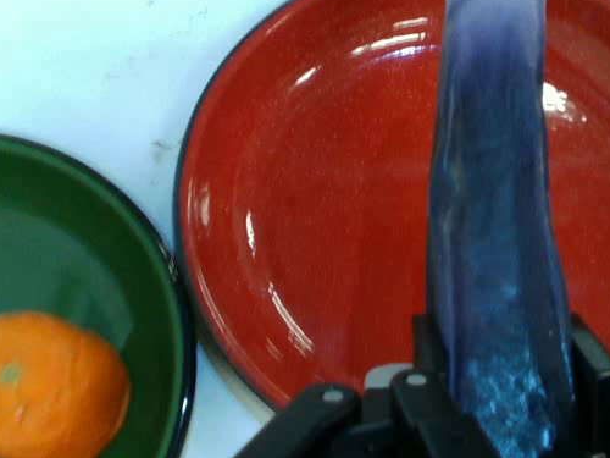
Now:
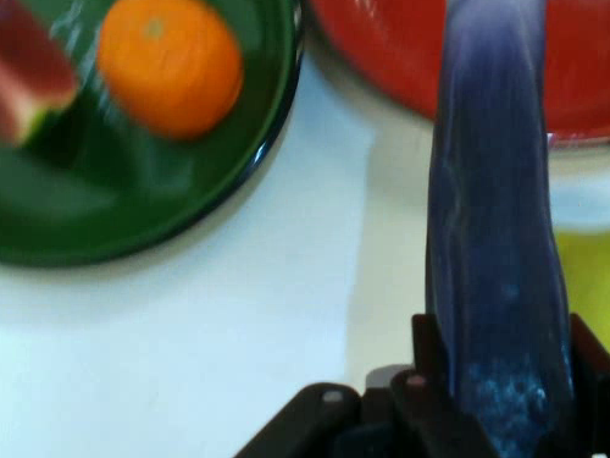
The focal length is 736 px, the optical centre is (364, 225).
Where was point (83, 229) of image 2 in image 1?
out of view
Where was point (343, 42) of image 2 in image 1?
[245, 352]
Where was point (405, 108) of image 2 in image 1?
hidden
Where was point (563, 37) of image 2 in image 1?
hidden
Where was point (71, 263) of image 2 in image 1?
out of view
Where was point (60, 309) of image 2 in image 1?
out of view
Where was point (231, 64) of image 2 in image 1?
[112, 391]
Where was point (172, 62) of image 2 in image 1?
[34, 415]
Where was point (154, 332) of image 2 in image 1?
out of view
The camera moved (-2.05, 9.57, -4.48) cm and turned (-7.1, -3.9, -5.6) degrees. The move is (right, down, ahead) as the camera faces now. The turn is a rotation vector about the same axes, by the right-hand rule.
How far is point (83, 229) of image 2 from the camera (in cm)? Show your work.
Match in image 1: out of view, so can't triangulate
Depth ≈ 35.2 cm
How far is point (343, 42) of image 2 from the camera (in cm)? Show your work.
Match in image 1: (245, 352)
Lens distortion: small
Without the rotation = (245, 352) rotated by (7.1, 3.9, 5.6) degrees = (290, 249)
Parallax in y = 249 - 42 = 207 px
Pixels from centre = 249 - 225 = 24 px
Depth = (focal length * move down - pixels from centre * move ahead) / parallax = (736 * 9.57 - 24 * (-4.48)) / 207 = (7043.52 - (-107.52)) / 207 = 7151.04 / 207 = 34.5 cm
